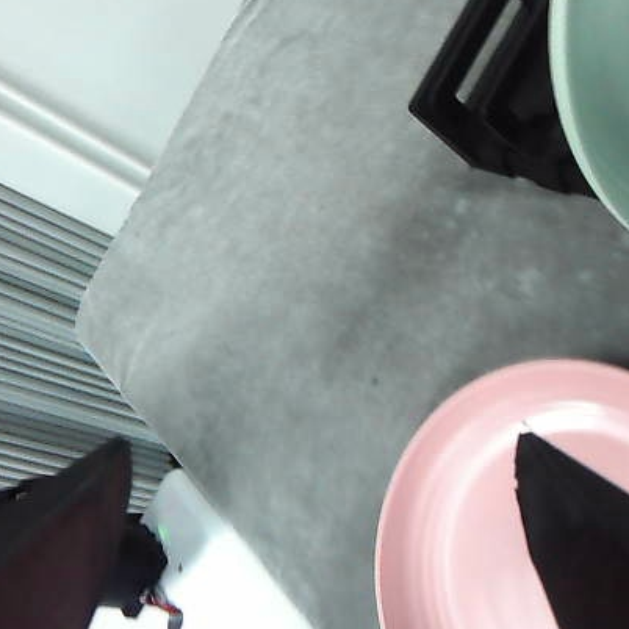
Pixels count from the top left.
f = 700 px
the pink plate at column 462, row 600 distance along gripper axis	19 centimetres.
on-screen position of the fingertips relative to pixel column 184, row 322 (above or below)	Below.
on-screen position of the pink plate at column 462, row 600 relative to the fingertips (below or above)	Below.
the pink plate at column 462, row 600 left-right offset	8 centimetres to the right.
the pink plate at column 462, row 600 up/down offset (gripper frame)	22 centimetres down.
